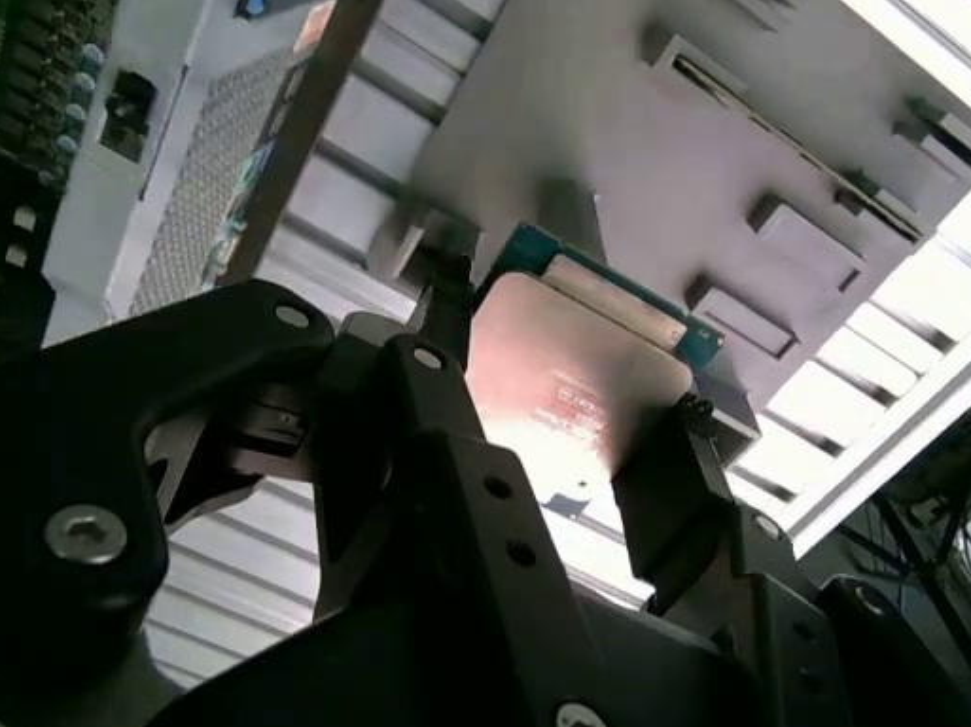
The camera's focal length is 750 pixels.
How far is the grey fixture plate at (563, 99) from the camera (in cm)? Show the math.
Actual size ≈ 21.5 cm
Edge pixels: (491, 37), (895, 266)
Size in pixels = √((895 − 491)² + (266 − 37)²) = 464 px
Distance = focal length × actual size ÷ size in pixels = 750 × 21.5 ÷ 464 = 34.8 cm
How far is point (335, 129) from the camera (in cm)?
33.8
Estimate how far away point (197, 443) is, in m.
0.10
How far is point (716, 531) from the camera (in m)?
0.12
